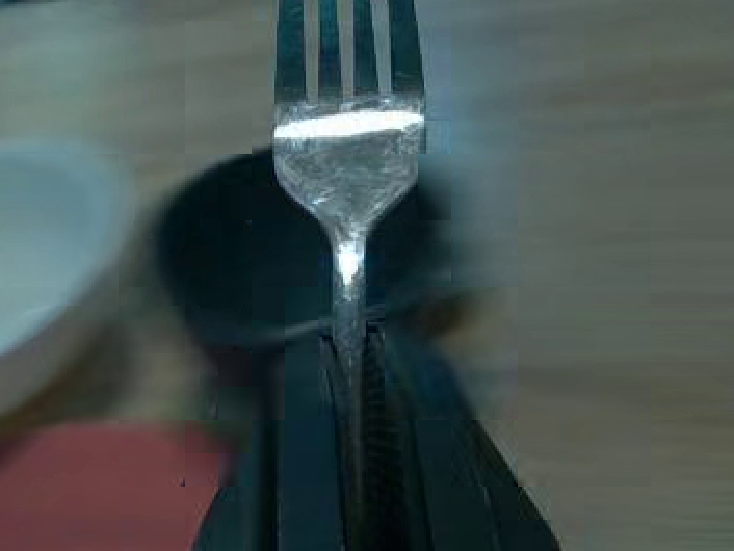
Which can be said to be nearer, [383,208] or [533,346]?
[383,208]

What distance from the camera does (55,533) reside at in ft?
0.724

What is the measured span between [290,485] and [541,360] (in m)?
0.199

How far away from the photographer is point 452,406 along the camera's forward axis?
0.087 m

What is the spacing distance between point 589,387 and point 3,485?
0.172 meters

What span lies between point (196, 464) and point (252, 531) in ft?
0.521

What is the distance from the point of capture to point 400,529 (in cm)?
7.7

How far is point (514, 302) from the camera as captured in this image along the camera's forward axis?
0.286 metres

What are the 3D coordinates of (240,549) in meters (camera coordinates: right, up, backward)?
(-0.011, -0.023, -0.071)

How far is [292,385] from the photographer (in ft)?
0.290

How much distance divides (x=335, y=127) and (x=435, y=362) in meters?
0.047

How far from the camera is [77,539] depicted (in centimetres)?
21.8

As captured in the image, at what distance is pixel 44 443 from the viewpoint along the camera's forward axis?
0.776 ft

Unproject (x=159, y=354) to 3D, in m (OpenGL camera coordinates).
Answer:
(-0.071, -0.027, -0.282)

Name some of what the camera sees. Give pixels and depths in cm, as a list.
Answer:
- fork (346, 132): 12.7 cm

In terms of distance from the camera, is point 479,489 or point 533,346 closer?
point 479,489

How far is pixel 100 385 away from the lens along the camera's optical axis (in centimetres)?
27.4

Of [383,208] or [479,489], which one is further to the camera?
[383,208]
